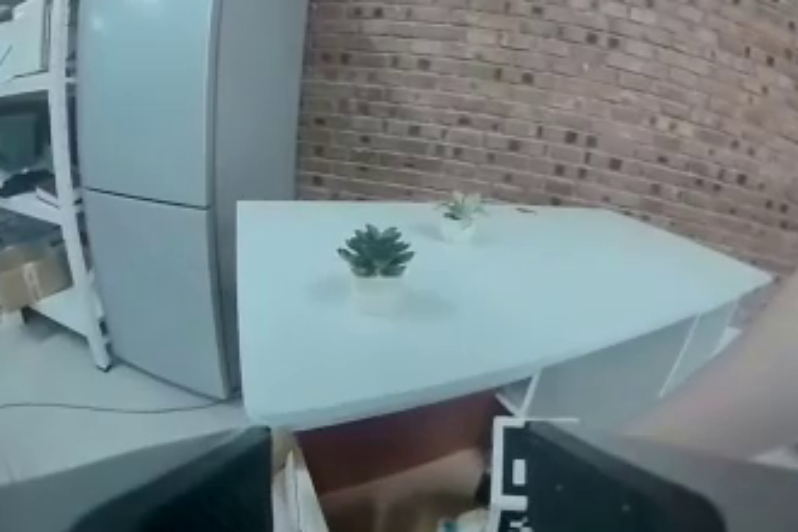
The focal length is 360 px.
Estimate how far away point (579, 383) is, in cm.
49.2
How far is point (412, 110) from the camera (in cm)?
120.5
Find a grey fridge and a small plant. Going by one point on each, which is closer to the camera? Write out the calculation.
Grey fridge: pixel (189, 124), depth ≈ 77.9 cm
Small plant: pixel (376, 250), depth ≈ 34.7 cm
Compare the depths: 34.7 < 77.9
Closer to the camera: small plant
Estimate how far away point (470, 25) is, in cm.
107.6
